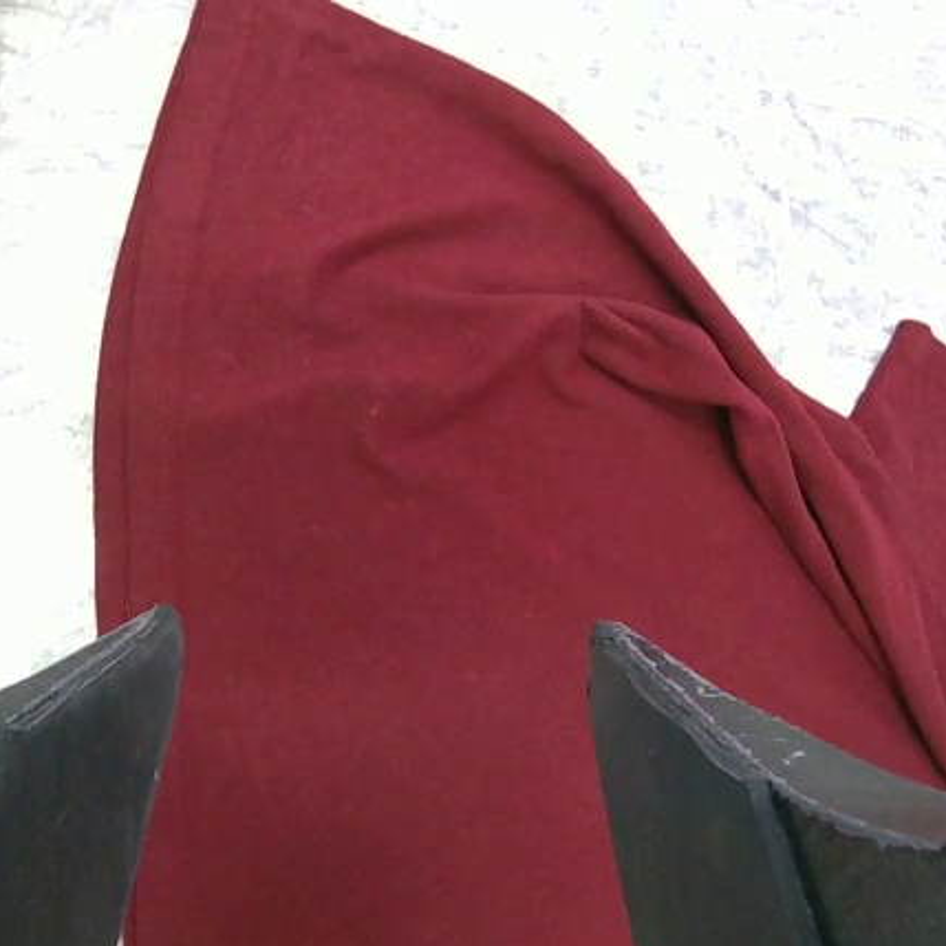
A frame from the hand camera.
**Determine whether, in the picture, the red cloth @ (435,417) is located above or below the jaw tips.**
above

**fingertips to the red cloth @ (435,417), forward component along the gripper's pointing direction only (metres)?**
0.180 metres

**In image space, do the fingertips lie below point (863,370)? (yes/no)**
yes

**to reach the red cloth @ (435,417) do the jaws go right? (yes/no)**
yes

